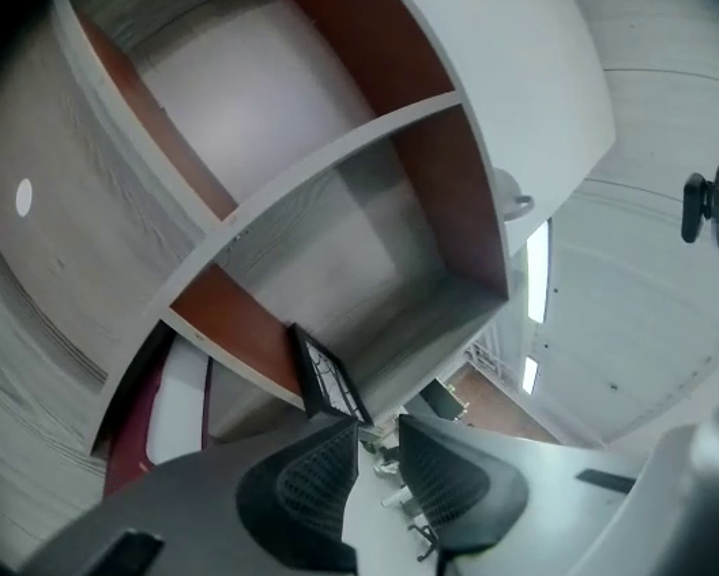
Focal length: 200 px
Prompt: Does the point at (496,173) appear deeper in the image than the point at (556,263)? (yes/no)
Response: No

Prompt: Distance, the point at (531,421) to the point at (356,308) (cm)?
Response: Roughly 485.9 centimeters

Prompt: Range to the point at (327,387) (cm)?
Response: Roughly 21.4 centimeters

Prompt: depth check: the point at (531,421) vs the point at (541,342), which is farther
Response: The point at (531,421)

